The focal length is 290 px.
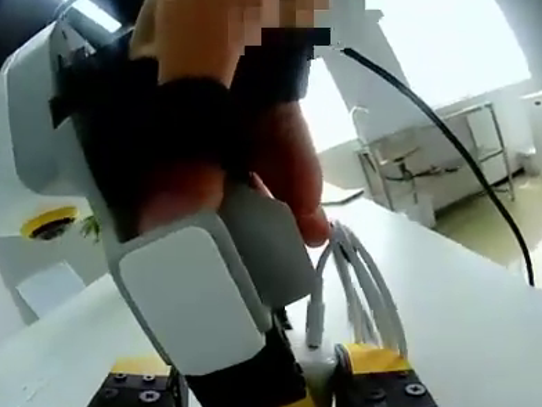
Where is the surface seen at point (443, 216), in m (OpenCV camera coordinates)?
(1.568, 0.107, 2.335)

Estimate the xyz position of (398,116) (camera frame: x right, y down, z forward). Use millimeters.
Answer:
(1048, -706, 2160)

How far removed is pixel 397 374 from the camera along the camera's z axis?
7.5 cm

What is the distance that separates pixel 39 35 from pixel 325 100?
7.919ft

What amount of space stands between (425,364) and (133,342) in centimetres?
37.3

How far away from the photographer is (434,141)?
7.087 ft

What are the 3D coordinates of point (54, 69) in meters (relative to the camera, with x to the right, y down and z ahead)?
(-0.060, -0.039, 0.059)

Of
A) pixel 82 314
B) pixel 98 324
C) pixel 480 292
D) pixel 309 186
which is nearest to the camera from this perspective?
pixel 309 186

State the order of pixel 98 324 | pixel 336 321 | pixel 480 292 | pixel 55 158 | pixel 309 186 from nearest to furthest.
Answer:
pixel 55 158, pixel 309 186, pixel 480 292, pixel 336 321, pixel 98 324

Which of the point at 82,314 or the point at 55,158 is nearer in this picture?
the point at 55,158

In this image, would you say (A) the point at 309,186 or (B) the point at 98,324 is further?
(B) the point at 98,324

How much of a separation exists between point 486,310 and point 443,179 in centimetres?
249.5

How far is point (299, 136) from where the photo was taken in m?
0.105

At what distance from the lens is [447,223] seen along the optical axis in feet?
7.181

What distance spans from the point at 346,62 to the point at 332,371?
247.5 cm

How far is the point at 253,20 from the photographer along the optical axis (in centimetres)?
6.4

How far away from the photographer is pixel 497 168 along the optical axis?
202.2 cm

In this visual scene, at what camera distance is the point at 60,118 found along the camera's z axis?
0.058 m

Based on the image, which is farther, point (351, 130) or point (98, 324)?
point (351, 130)

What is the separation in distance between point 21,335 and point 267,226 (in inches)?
41.64

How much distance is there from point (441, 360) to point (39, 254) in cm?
322.1

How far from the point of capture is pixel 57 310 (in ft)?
2.700

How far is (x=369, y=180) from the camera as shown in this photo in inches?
91.89
